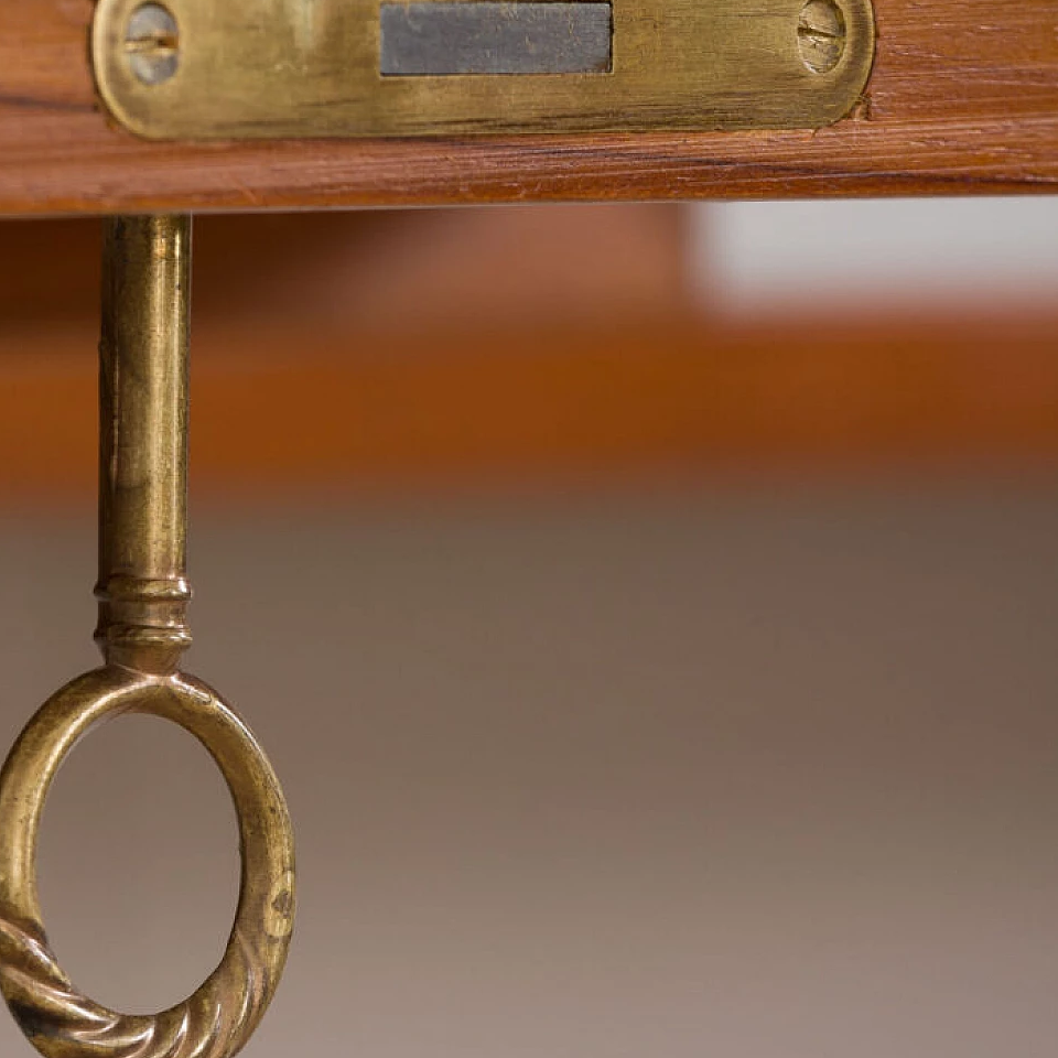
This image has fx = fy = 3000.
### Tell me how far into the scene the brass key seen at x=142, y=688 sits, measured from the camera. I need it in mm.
217 mm.

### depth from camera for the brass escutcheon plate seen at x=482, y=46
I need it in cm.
Approximately 18.4 cm.

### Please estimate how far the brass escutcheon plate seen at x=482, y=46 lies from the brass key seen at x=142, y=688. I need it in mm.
Around 58 mm, point to point.

